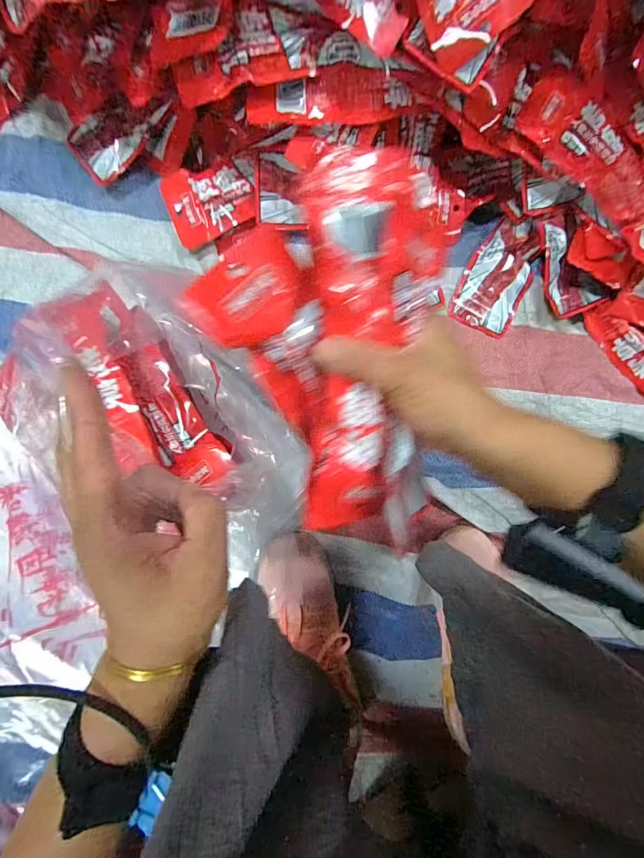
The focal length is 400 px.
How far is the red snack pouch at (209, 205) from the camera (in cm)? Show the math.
Endpoints: (164, 203), (256, 169)
True size ≈ 11.4 cm
Size in pixels = √((256 - 164)² + (203 - 169)²) = 98 px
Depth = focal length × true size / size in pixels = 400 × 11.4 / 98 = 46.5 cm
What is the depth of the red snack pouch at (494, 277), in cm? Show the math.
Endpoints: (525, 221), (472, 328)
True size ≈ 14.5 cm
Size in pixels = √((525 - 472)² + (328 - 221)²) = 119 px
Depth = focal length × true size / size in pixels = 400 × 14.5 / 119 = 48.7 cm
